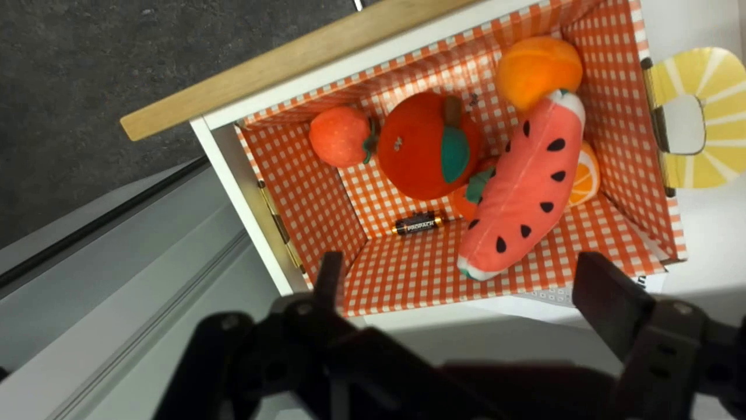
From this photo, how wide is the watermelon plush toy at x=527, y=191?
5.2 centimetres

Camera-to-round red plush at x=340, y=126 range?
34.8 centimetres

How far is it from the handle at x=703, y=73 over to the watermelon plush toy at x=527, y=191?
10.7 centimetres

